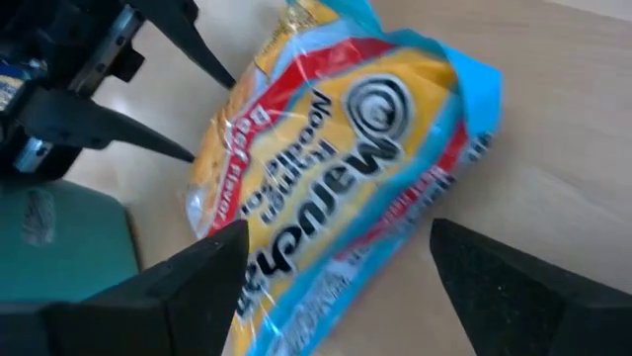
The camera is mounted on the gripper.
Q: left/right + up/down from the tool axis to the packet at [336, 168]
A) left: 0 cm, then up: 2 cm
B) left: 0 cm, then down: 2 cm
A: A) left: 0 cm, then up: 2 cm
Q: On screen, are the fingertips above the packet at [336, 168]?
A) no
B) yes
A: A) no
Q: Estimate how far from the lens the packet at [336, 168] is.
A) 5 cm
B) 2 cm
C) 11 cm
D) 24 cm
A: C) 11 cm
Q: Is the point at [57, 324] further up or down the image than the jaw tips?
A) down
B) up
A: A) down
